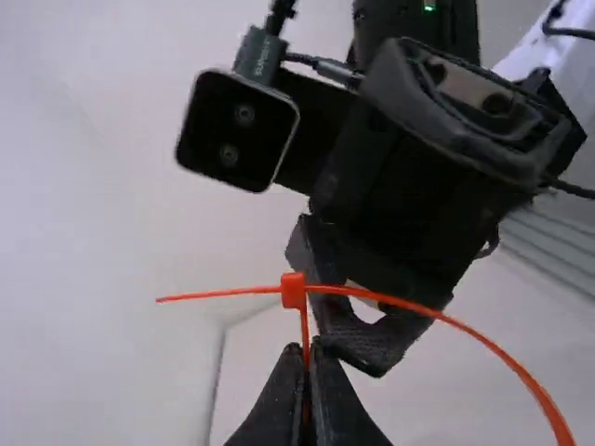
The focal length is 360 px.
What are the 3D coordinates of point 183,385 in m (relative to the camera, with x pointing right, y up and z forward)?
(-0.232, -0.302, 0.686)

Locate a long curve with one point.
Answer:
(517, 366)

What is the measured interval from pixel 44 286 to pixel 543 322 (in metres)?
0.732

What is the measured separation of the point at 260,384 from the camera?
0.719 meters

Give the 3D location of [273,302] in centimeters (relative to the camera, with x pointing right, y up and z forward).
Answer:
(-8.6, -20.5, 97.9)

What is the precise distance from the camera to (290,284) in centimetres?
8.3

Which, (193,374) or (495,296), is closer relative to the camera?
(495,296)

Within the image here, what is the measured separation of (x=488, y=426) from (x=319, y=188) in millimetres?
471

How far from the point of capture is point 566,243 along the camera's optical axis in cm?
64.7

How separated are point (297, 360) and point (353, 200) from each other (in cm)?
8.0

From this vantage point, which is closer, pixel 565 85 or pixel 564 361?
pixel 565 85

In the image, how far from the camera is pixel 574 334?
0.523 meters

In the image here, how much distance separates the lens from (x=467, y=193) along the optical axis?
13.4 centimetres

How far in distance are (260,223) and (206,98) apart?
0.770 metres

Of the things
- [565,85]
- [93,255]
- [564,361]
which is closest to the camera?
[565,85]

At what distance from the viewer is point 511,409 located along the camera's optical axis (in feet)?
1.530

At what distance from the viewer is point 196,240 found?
0.901m

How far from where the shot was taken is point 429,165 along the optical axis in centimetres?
13.5
